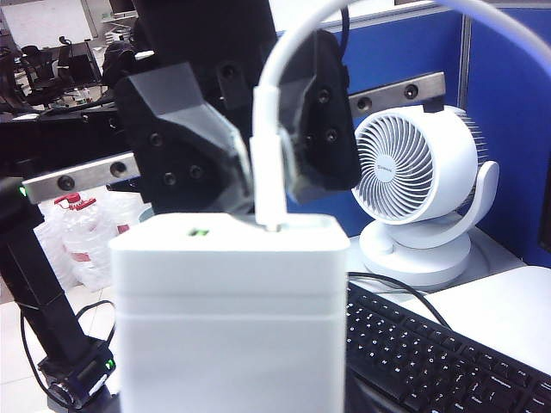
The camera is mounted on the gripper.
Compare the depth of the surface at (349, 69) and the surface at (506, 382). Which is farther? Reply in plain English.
The surface at (349, 69) is more distant.
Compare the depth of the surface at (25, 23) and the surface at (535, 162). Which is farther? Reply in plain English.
The surface at (25, 23) is more distant.
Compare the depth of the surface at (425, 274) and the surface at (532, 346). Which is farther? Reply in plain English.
The surface at (425, 274) is more distant.
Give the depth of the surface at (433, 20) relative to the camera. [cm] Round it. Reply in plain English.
I'd say 67 cm.
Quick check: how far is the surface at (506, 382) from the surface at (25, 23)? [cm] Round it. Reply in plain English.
The distance is about 526 cm.
